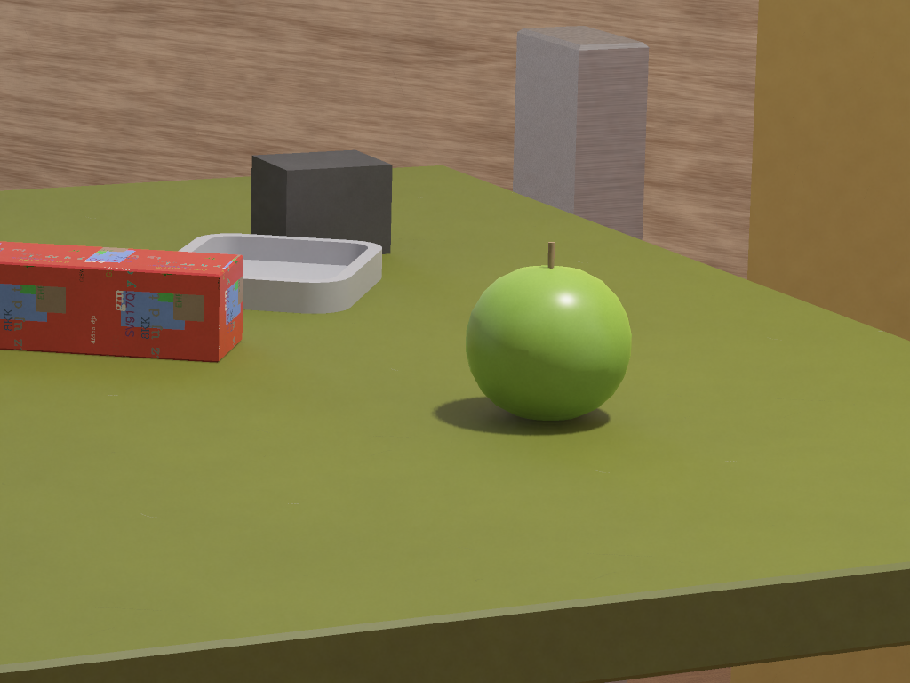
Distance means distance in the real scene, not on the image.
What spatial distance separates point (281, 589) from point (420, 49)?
3.182m

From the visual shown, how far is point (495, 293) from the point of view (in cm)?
148.9

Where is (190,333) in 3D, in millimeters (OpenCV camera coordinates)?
(-110, -3, 1589)

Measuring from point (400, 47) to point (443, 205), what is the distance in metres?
2.488

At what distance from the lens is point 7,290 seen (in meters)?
1.598

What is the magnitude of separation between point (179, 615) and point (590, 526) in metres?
0.184

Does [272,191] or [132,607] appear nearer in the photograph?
[132,607]

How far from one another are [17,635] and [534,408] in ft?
1.096

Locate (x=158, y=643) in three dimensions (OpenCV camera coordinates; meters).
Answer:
(-0.093, 0.095, 1.199)

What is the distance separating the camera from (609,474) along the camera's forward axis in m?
1.423

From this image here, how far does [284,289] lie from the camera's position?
1.690m

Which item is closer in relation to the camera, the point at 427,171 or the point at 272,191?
the point at 272,191

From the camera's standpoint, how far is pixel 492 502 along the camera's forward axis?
4.525 feet

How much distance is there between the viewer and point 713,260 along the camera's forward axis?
426.4 centimetres

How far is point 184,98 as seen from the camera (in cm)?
460.3

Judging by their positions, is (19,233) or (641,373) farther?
(19,233)

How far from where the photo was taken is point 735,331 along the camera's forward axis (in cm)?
167.6

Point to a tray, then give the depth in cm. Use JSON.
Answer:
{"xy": [299, 270], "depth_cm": 176.9}
